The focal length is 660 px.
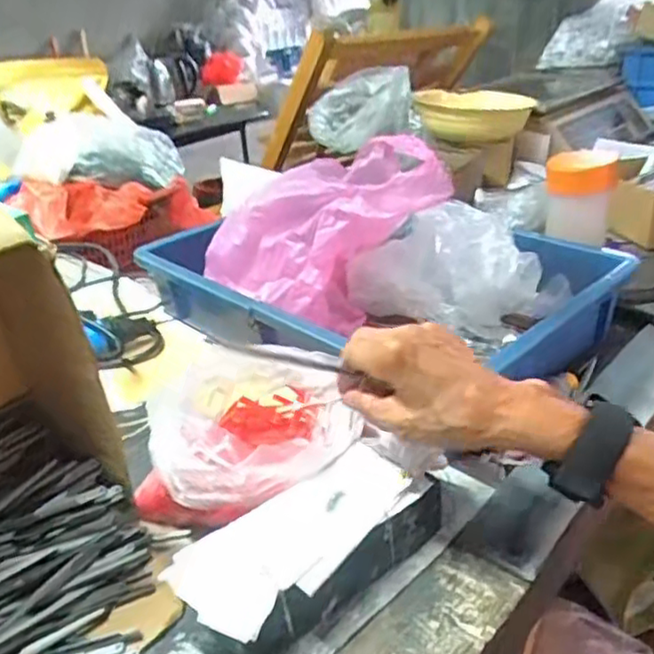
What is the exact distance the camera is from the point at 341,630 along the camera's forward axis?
0.37 meters

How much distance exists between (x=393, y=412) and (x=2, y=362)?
265 mm

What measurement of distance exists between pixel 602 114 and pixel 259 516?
3.274 ft

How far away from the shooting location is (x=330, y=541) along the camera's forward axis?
37.2cm

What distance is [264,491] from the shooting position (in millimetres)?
407

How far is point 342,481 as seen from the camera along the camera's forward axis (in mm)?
406

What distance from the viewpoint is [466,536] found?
0.42m

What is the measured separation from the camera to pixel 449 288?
54.2cm

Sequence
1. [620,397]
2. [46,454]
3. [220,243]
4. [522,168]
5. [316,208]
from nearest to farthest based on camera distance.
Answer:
1. [46,454]
2. [620,397]
3. [316,208]
4. [220,243]
5. [522,168]

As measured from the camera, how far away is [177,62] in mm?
2463

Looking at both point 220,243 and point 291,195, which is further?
point 220,243

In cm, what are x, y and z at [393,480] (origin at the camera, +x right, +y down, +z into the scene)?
(4.1, 9.5, 40.9)

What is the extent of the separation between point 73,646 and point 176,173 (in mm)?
938

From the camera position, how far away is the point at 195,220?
1210mm

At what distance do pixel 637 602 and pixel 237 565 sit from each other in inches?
26.45

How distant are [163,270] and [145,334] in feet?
0.22

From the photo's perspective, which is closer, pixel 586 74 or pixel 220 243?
pixel 220 243

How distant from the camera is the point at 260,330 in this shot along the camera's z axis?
57.8cm

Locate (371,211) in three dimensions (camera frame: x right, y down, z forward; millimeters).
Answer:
(36, -93, 530)

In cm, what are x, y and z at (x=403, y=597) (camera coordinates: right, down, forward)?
(4.5, 16.0, 39.0)

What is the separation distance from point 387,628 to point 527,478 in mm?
144

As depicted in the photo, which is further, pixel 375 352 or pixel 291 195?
pixel 291 195

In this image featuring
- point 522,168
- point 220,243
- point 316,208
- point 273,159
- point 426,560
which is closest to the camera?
point 426,560
